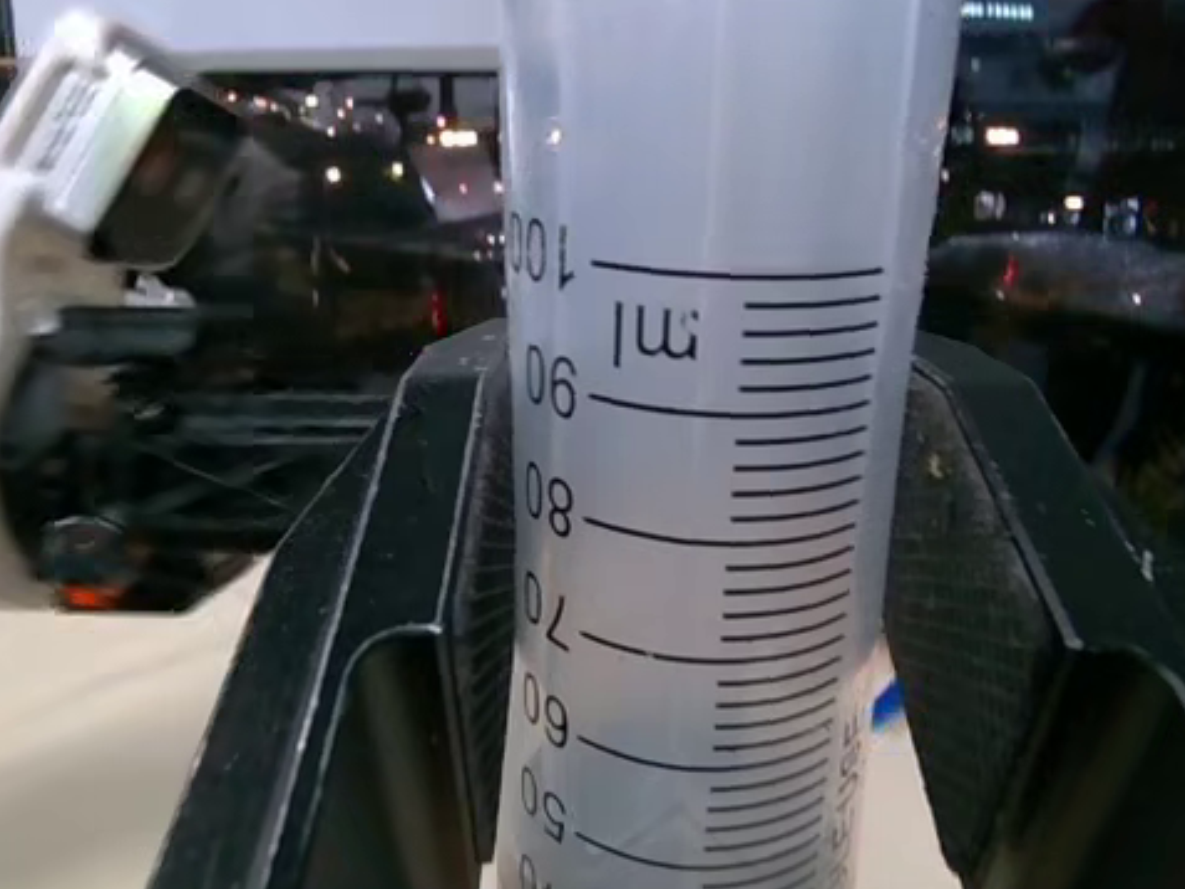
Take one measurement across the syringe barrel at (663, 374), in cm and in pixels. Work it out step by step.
Physical span ~ 2.9 cm
Edges: (513, 374), (905, 374)
Span in pixels = 905 - 513 = 392 px
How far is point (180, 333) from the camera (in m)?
0.198
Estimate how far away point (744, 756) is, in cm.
7.7
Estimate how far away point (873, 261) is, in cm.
6.7
